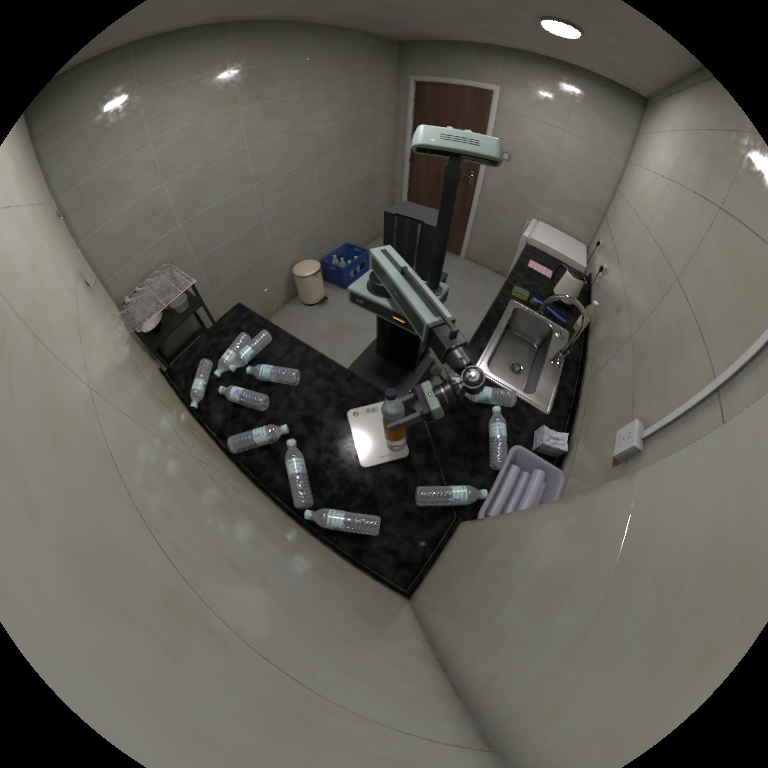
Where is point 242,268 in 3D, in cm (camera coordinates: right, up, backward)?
(-107.8, 88.0, -175.3)

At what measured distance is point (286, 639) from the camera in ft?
0.479

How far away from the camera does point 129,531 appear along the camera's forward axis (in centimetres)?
11.7

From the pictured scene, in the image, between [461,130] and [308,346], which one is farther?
[308,346]

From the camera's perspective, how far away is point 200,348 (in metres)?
1.132

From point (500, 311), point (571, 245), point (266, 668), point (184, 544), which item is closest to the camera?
point (266, 668)

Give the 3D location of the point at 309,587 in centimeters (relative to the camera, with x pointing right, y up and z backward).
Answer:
(-10.7, -29.3, -30.6)

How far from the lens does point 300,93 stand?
3.504 feet

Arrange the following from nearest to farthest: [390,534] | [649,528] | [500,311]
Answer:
[649,528] → [390,534] → [500,311]

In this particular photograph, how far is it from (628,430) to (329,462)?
2.992 ft

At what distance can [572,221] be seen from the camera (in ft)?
5.895

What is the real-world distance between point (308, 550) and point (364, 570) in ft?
0.845

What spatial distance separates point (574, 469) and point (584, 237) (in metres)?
2.368

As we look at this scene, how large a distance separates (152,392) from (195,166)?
1438 mm

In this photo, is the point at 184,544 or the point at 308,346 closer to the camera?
the point at 184,544

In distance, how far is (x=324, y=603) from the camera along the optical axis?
28.0 cm

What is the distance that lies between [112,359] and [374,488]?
83.0 cm

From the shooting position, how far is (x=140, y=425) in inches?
12.25

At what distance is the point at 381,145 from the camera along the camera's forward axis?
2.057 metres

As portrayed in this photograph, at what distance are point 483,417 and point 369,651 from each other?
35.14 inches

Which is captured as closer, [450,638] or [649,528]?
[649,528]

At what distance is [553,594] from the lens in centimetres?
18.4

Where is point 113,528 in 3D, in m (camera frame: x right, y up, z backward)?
(-0.189, -0.101, -0.102)
